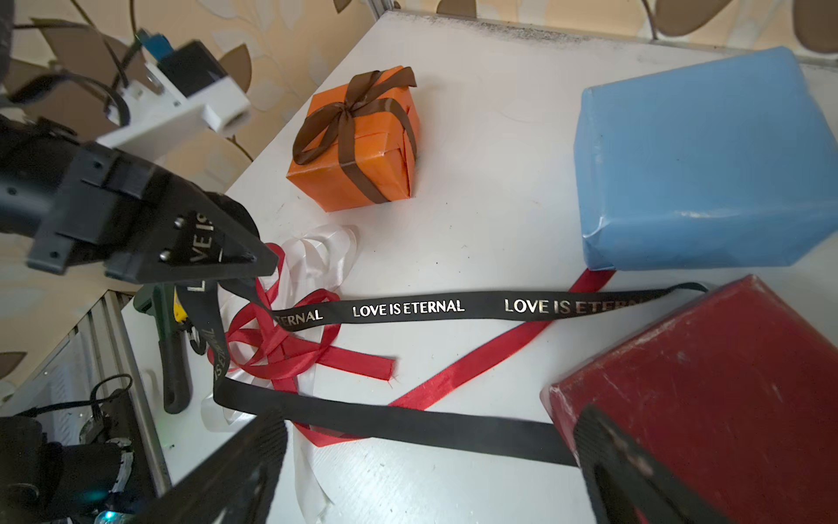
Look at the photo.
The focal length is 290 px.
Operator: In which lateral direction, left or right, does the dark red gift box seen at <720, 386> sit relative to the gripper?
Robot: right
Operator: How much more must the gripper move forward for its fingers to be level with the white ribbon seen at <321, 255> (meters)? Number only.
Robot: 0.28
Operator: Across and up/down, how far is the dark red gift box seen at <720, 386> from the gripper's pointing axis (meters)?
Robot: right by 0.15, then down by 0.04
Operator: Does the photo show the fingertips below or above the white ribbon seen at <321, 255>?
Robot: below
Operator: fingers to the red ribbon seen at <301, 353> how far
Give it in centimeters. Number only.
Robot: 28
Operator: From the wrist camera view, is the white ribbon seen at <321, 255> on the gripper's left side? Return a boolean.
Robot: true
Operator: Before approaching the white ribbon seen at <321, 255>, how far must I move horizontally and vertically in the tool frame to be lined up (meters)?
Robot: left by 0.14, then down by 0.08
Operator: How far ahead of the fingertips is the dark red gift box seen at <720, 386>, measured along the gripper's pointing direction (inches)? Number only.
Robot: 2
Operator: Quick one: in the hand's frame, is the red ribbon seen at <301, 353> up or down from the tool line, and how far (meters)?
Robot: down by 0.15
